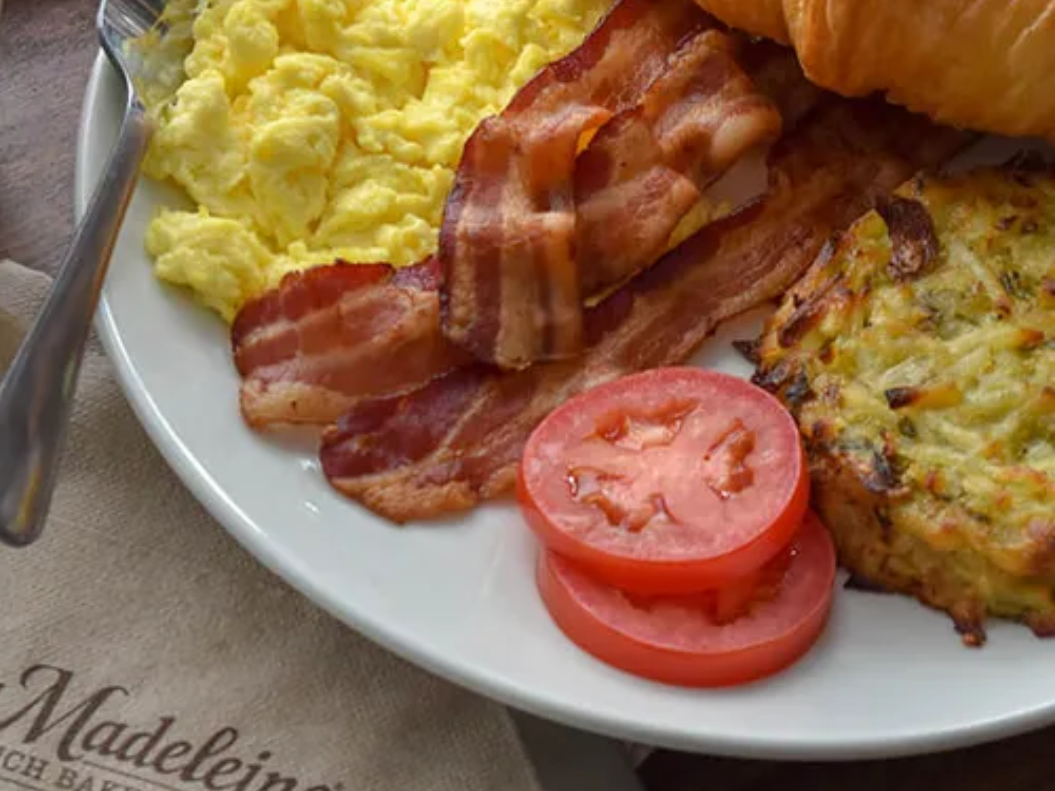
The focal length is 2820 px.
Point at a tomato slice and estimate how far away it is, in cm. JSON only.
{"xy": [701, 616], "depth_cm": 57.4}
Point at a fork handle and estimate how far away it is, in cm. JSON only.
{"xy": [49, 361], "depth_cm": 58.0}
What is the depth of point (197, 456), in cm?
60.2
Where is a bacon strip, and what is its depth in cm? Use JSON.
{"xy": [631, 321], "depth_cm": 63.5}
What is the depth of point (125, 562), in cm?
61.1
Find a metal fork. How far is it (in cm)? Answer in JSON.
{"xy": [74, 292], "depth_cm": 59.7}
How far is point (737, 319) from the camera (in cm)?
64.2
